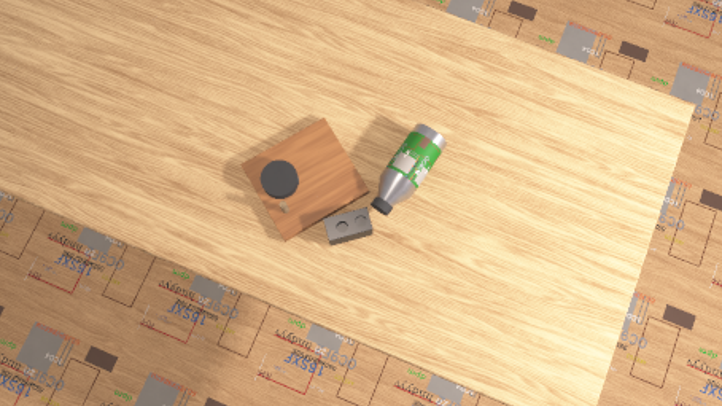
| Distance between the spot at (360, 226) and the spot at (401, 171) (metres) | 0.098 meters |
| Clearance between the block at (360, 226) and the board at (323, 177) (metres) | 0.007 meters |
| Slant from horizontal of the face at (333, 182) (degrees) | 0 degrees |
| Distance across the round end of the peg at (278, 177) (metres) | 0.054 meters |
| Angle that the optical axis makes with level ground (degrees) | 76 degrees |
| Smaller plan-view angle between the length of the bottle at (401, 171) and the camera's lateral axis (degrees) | 55 degrees |
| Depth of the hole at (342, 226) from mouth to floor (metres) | 0.014 meters |
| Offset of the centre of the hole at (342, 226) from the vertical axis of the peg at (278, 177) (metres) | 0.117 meters |
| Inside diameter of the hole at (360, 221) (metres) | 0.017 meters |
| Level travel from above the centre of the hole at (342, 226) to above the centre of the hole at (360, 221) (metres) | 0.027 meters |
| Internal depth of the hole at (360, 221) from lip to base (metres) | 0.007 meters |
